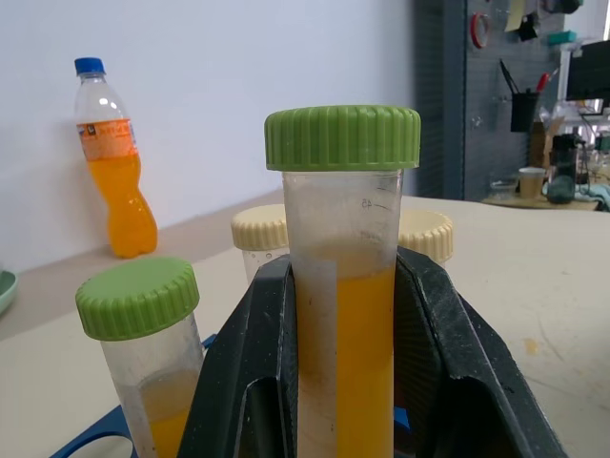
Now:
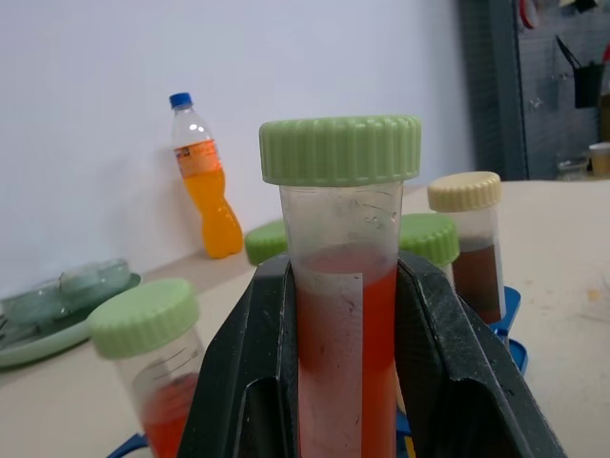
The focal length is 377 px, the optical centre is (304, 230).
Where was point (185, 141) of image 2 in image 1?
[92, 117]
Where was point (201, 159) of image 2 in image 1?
[110, 141]
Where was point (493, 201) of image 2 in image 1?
[445, 257]
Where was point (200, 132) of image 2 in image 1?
[112, 108]
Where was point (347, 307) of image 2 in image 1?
moved
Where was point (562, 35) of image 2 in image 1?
[505, 60]
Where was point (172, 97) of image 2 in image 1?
[78, 61]
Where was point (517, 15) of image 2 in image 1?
[467, 33]
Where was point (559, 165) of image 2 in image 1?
[492, 184]
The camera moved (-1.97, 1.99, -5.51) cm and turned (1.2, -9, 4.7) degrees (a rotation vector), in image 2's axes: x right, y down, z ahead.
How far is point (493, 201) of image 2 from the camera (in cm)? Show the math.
Match in image 1: (445, 257)
Lens distortion: small
Corrected for the turn = (445, 257) rotated by (-1.2, 9, -4.7) degrees = (520, 252)
Shift in y = 252 − 201 = 51 px
Pixels from centre = 252 − 230 = 22 px
Depth = (focal length × move down − pixels from centre × move ahead) / shift = (377 × 1.99 − 22 × (-5.51)) / 51 = (750.23 − (-121.22)) / 51 = 871.45 / 51 = 17.1 cm
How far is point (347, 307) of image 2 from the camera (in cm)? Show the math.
Match in image 1: it moved, so can't triangulate
Estimated depth ≈ 7.6 cm
